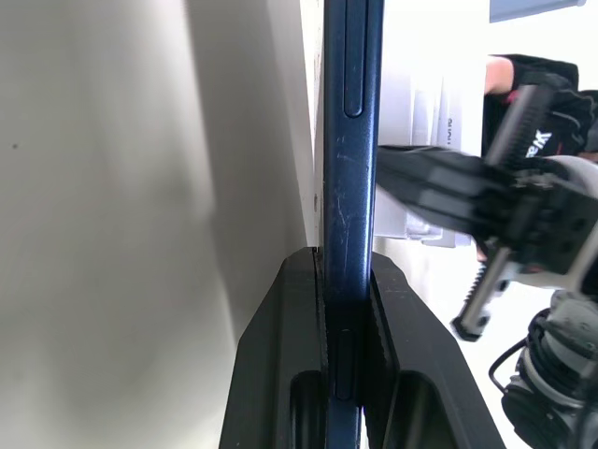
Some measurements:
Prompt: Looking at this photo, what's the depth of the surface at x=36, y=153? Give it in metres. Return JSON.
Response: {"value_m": 0.065}

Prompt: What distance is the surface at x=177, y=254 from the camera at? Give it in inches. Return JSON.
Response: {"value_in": 3.6}

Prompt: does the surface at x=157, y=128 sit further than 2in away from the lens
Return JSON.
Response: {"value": true}

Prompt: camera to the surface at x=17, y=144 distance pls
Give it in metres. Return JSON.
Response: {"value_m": 0.062}

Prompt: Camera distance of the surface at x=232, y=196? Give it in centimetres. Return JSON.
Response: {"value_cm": 10.6}

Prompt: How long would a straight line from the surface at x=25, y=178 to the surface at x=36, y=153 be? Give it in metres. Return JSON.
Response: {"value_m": 0.005}

